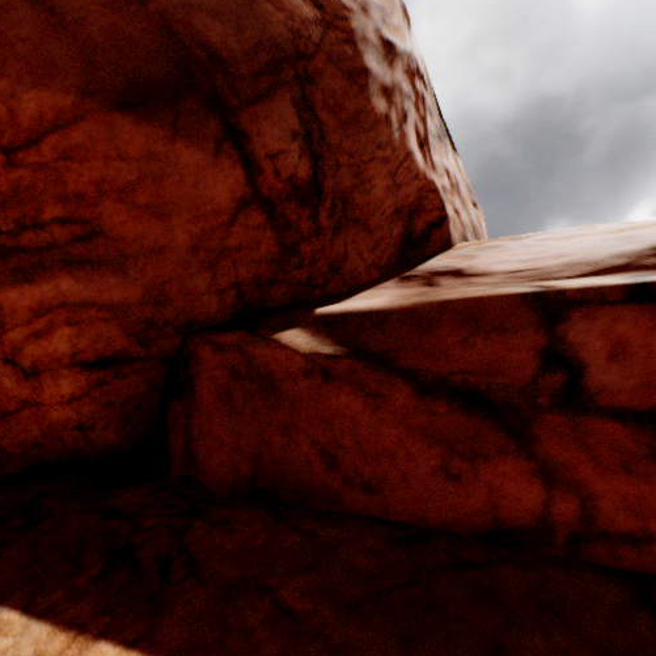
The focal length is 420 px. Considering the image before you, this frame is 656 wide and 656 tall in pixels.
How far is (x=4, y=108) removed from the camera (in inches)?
153

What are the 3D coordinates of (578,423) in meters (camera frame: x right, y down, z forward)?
(1.94, 0.74, 3.48)

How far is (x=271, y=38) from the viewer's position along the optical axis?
4774 mm

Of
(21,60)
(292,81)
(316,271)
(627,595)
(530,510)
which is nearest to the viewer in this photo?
(627,595)

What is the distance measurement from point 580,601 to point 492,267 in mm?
4200

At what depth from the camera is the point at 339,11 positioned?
223 inches

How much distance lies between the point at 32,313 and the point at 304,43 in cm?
450

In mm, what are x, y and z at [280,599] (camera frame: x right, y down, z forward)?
(-338, 1858, 2971)

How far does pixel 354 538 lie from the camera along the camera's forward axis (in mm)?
3371

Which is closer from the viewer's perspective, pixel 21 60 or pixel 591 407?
pixel 591 407

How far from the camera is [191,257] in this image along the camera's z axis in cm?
514

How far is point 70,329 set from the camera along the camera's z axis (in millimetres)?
4583

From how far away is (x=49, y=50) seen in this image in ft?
13.2

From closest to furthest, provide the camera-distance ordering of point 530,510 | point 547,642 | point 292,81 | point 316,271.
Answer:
point 547,642 < point 530,510 < point 292,81 < point 316,271

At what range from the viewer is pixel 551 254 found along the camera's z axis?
19.6 ft

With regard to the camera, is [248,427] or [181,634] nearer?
[181,634]

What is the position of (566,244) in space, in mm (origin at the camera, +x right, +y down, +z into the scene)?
(3436, -1242, 6297)

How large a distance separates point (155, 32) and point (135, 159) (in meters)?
1.46

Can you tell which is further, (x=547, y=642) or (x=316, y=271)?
(x=316, y=271)

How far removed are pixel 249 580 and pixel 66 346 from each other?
129 inches

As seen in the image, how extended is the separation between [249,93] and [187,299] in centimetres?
263

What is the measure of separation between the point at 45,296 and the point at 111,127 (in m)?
1.97

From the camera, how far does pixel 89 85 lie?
415cm
